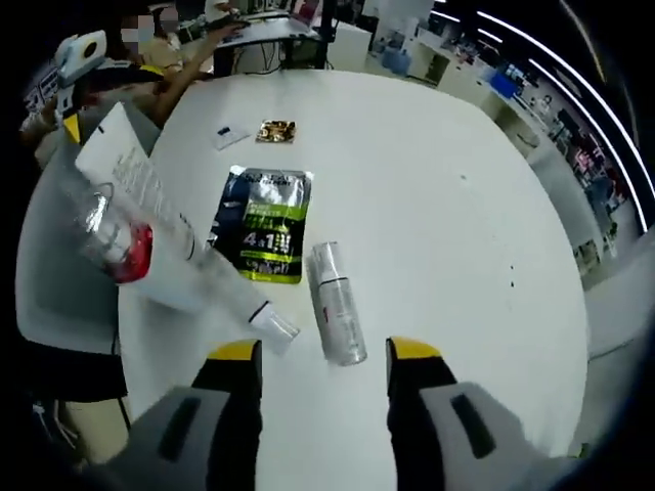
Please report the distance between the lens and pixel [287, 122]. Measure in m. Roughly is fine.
0.34 metres
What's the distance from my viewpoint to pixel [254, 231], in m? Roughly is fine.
0.24 metres
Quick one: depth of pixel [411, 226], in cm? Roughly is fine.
28 centimetres
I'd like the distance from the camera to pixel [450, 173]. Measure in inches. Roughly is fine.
14 inches
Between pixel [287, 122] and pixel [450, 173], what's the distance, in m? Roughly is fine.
0.32 metres
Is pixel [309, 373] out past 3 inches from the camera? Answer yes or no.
yes
